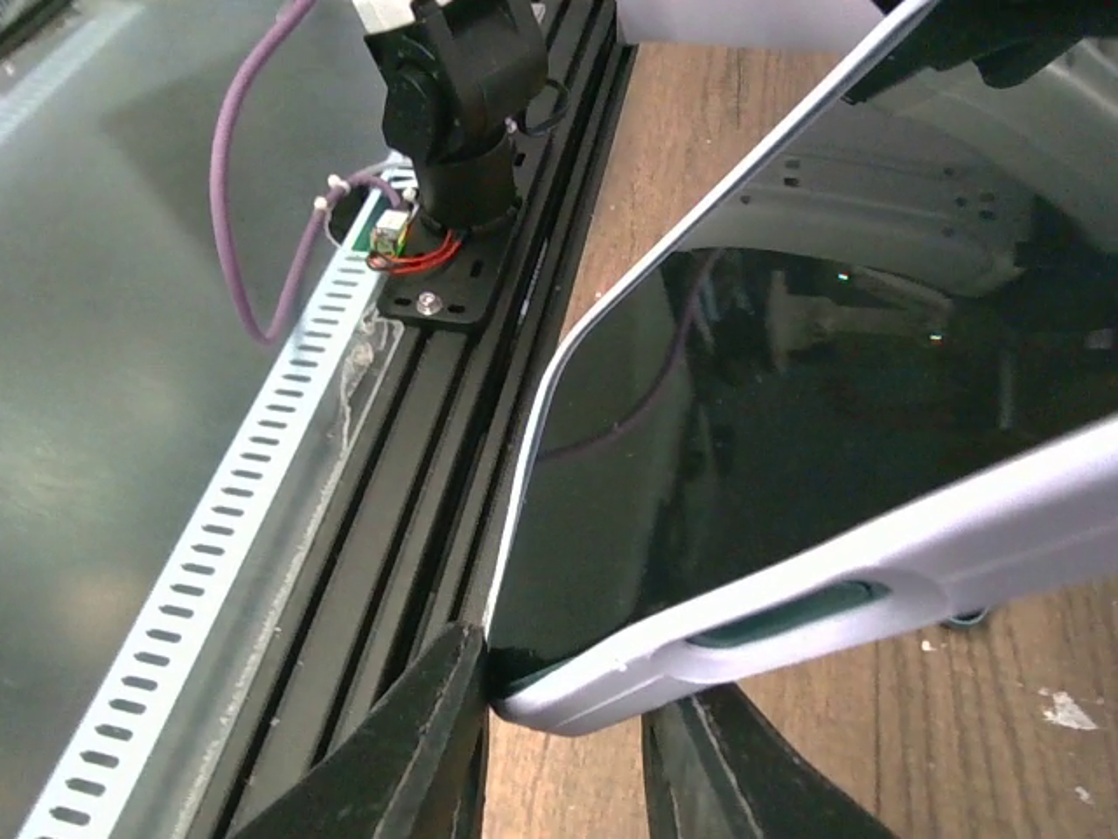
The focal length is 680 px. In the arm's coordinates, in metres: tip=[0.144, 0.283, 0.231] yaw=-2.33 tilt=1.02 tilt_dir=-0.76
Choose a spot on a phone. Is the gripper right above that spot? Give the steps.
Phone: pixel (914, 444)
Spot straight below the gripper: (567, 665)
Error right in the picture ≈ 0.029 m
Error up in the picture ≈ 0.006 m
Picture right, in the arm's axes = (cos(yaw), sin(yaw)) = (cos(-2.33), sin(-2.33)) = (-0.688, -0.725)
Picture up, in the arm's axes = (-sin(yaw), cos(yaw)) = (0.725, -0.688)
Move = error right * picture right + error up * picture up = 0.029 * (-0.688, -0.725) + 0.006 * (0.725, -0.688) = (-0.016, -0.025) m
Target = tip + move = (0.144, 0.283) + (-0.016, -0.025) = (0.128, 0.258) m
Distance to move = sqrt((-0.016)^2 + (-0.025)^2) = 0.030 m
Lined up (within 0.02 m)? 0.030 >= 0.02, so no
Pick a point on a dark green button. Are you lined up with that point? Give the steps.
Dark green button: pixel (835, 598)
Spot straight below the gripper: (567, 665)
Error right in the picture ≈ 0.023 m
Error up in the picture ≈ -0.004 m
Picture right, in the arm's axes = (cos(yaw), sin(yaw)) = (cos(-2.33), sin(-2.33)) = (-0.688, -0.725)
Picture up, in the arm's axes = (-sin(yaw), cos(yaw)) = (0.725, -0.688)
Move = error right * picture right + error up * picture up = 0.023 * (-0.688, -0.725) + (-0.004) * (0.725, -0.688) = (-0.019, -0.014) m
Target = tip + move = (0.144, 0.283) + (-0.019, -0.014) = (0.125, 0.269) m
Distance to move = sqrt((-0.019)^2 + (-0.014)^2) = 0.024 m
Lined up (within 0.02 m)? 0.024 >= 0.02, so no
